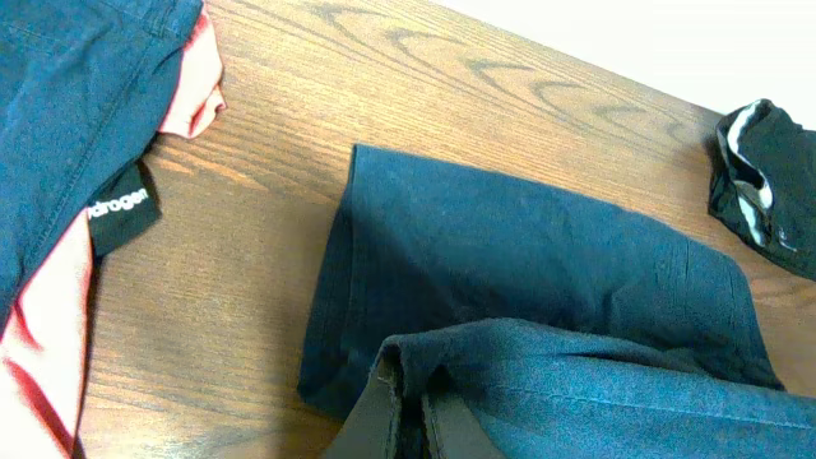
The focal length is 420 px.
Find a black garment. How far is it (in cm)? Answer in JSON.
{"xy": [763, 182], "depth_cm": 55.1}
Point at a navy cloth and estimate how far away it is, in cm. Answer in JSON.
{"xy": [466, 244], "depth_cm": 40.6}
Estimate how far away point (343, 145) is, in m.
0.412
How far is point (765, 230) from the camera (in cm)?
55.2
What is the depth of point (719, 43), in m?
0.591
